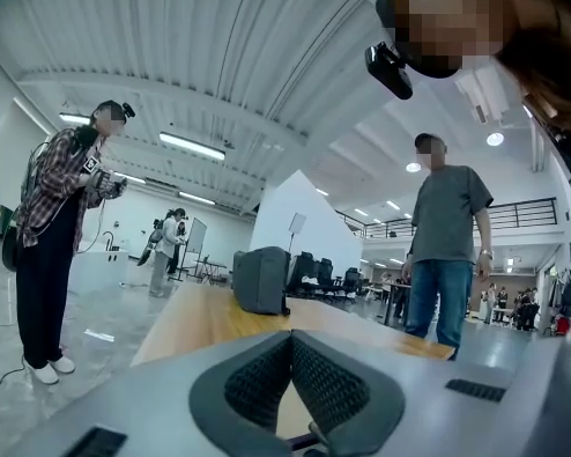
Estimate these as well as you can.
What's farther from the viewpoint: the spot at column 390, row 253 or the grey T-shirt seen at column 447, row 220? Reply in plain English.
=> Comparing the spot at column 390, row 253 with the grey T-shirt seen at column 447, row 220, the object at greater depth is the spot at column 390, row 253.
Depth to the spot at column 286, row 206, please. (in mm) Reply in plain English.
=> The z-distance from the camera to the spot at column 286, row 206 is 4122 mm.
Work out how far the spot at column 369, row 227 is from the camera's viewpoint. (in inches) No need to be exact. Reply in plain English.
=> Along the camera's viewing axis, the spot at column 369, row 227 is 227 in out.
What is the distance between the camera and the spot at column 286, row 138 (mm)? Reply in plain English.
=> The spot at column 286, row 138 has a depth from the camera of 2468 mm.
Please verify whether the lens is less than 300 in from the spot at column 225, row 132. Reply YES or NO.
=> YES
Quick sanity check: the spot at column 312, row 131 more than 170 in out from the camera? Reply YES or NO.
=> NO
